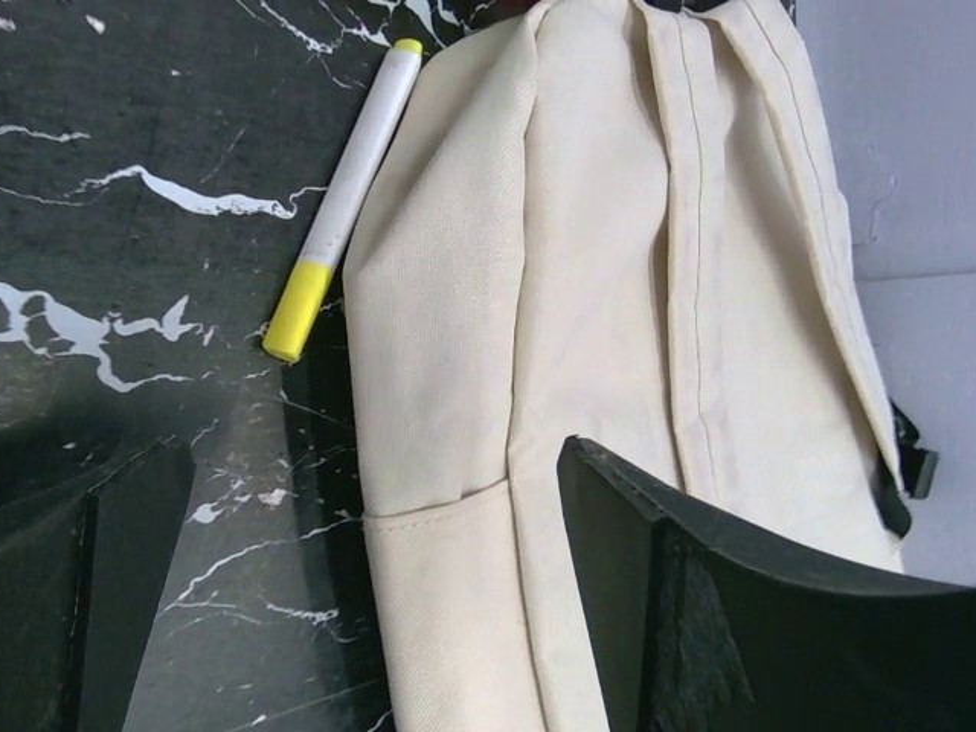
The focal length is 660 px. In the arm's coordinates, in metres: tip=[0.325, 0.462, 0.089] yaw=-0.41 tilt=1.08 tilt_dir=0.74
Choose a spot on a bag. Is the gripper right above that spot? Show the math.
Bag: pixel (600, 263)
Going straight down, the gripper lands at: (242, 441)
Error right in the picture: about 0.114 m
Error up in the picture: about 0.062 m
Picture right, in the arm's axes = (cos(yaw), sin(yaw)) = (cos(-0.41), sin(-0.41)) = (0.917, -0.399)
Picture up, in the arm's axes = (-sin(yaw), cos(yaw)) = (0.399, 0.917)
Move = error right * picture right + error up * picture up = 0.114 * (0.917, -0.399) + 0.062 * (0.399, 0.917) = (0.129, 0.011) m
Goal = tip + move = (0.325, 0.462) + (0.129, 0.011) = (0.454, 0.473) m
Distance to move = sqrt(0.129^2 + 0.011^2) = 0.129 m
Lined up (within 0.02 m)? 0.129 >= 0.02, so no
